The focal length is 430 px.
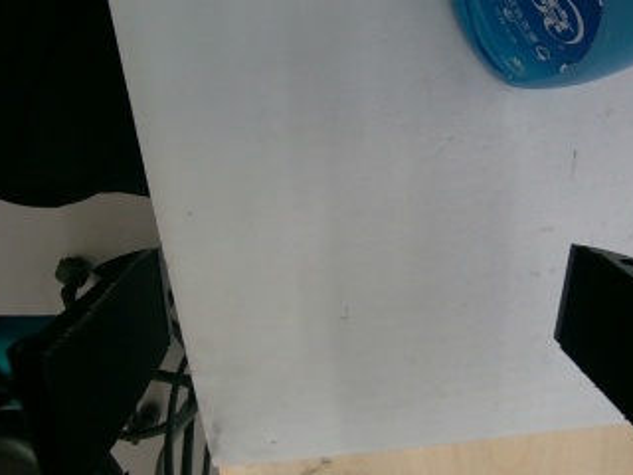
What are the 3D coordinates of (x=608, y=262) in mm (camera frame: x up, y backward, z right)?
(-5, -82, 56)

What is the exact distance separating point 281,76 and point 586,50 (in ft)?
0.448

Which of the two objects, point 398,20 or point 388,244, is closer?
point 398,20

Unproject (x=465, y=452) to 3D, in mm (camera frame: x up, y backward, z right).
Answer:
(-154, -307, 107)

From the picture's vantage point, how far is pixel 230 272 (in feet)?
0.824

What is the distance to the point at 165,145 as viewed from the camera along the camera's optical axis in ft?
0.761

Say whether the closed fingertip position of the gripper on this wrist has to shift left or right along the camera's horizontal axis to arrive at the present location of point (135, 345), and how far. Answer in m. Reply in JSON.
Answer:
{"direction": "left", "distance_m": 0.044}

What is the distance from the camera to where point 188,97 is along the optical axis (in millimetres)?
226

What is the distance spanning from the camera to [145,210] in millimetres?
878

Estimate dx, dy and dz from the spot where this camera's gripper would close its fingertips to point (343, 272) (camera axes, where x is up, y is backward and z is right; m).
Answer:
(-0.014, -0.140, 0.007)

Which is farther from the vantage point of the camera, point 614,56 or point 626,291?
point 614,56

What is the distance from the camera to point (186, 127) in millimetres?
230

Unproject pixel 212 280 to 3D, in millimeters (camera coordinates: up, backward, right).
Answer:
(-25, -252, -61)

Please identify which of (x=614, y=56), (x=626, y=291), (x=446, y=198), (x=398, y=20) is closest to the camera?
(x=626, y=291)

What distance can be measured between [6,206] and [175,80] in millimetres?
844

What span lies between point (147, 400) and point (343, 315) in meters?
0.815

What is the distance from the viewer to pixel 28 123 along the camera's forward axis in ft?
1.083

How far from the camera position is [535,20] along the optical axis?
0.532 ft

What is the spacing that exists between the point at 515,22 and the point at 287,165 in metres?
0.125

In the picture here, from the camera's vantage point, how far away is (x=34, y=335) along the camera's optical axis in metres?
0.063

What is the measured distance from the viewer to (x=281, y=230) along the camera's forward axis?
0.245 meters

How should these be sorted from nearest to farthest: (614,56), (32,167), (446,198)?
(614,56) < (446,198) < (32,167)

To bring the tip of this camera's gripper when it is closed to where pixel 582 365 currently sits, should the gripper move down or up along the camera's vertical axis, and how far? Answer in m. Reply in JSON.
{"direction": "down", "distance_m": 0.021}

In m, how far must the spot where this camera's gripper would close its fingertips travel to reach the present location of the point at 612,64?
0.123

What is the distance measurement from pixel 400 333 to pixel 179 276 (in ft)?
0.450

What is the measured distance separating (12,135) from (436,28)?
0.318m

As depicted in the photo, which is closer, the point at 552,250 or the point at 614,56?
the point at 614,56
